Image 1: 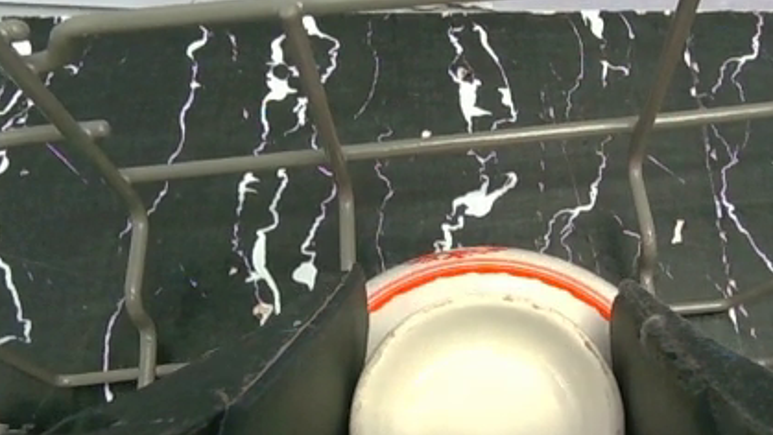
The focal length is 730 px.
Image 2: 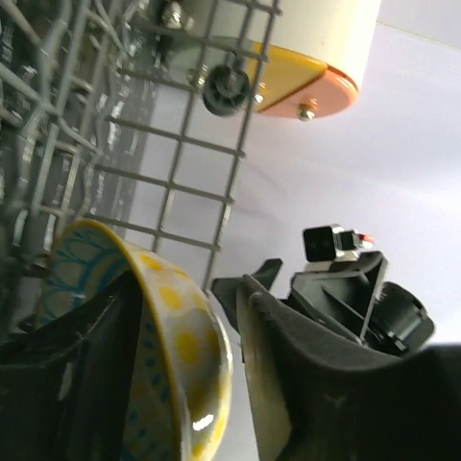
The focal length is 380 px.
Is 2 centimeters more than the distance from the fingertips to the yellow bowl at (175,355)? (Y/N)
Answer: N
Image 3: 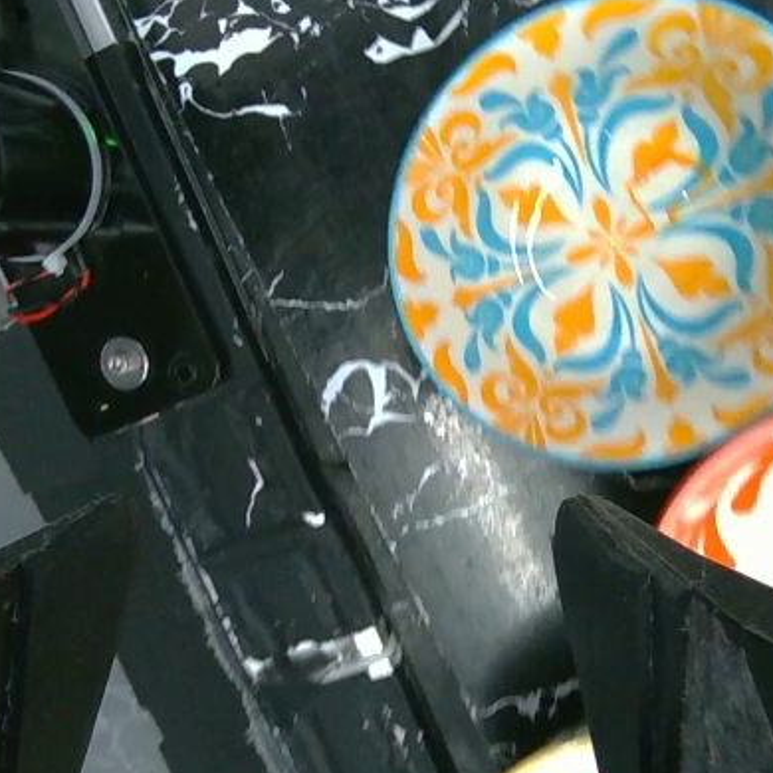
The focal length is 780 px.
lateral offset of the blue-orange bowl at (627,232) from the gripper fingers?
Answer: right 8.4 centimeters
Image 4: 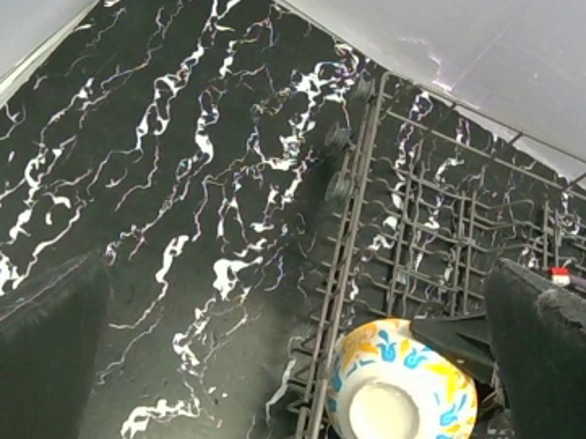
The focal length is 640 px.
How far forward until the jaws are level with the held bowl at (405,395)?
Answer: roughly 10.5 centimeters
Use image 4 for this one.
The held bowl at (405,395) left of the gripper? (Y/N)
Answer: N
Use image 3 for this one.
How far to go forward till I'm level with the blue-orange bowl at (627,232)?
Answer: roughly 11.5 centimeters
